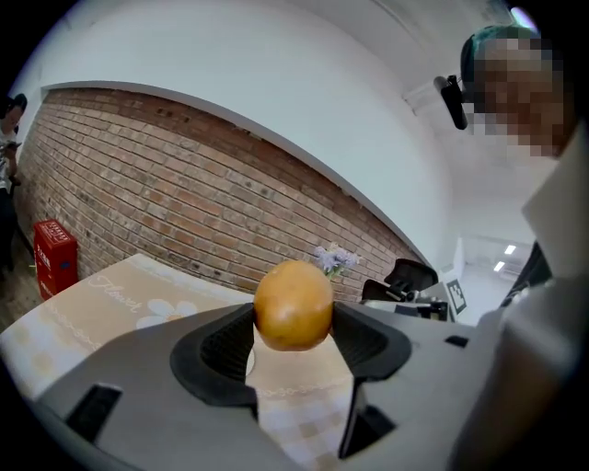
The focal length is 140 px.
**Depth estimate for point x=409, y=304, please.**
It's 14.5 centimeters away.

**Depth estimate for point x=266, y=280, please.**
It's 9.8 centimeters away.

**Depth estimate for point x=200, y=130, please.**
It's 50.4 centimeters away.

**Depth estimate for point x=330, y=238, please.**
It's 85.2 centimeters away.

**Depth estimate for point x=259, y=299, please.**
It's 9.1 centimeters away.

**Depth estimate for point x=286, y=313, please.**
It's 8.0 centimeters away.

